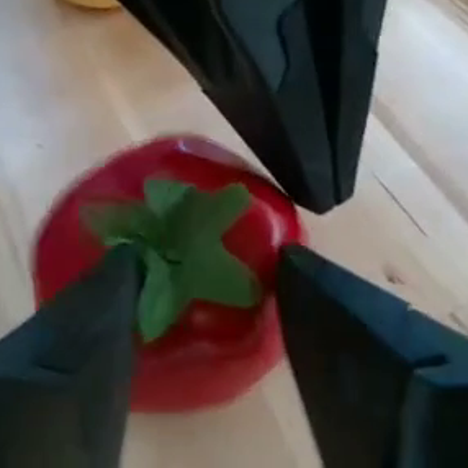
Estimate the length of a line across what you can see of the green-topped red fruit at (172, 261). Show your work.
Real size ≈ 5.7 cm
Edge pixels: (91, 170), (269, 369)
Apparent size = √((269 − 91)² + (369 − 170)²) = 267 px
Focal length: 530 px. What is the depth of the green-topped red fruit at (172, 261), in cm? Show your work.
Distance from the camera = focal length × real size / apparent size = 530 × 5.7 / 267 = 11.3 cm
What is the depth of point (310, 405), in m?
0.088
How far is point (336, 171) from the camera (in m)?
0.116
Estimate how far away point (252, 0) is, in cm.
8.8
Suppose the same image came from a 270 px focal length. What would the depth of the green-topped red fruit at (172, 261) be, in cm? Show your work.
Distance from the camera = focal length × real size / apparent size = 270 × 5.7 / 267 = 5.8 cm
